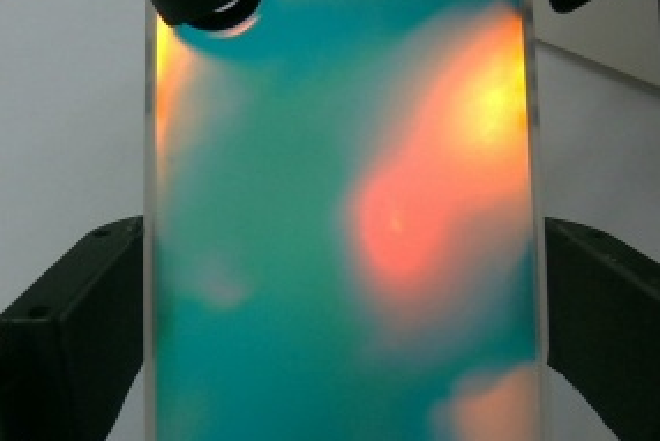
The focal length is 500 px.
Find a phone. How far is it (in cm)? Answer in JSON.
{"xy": [342, 255], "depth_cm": 7.9}
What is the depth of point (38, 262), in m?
0.21
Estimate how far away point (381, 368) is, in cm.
8.0
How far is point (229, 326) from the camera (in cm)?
7.9
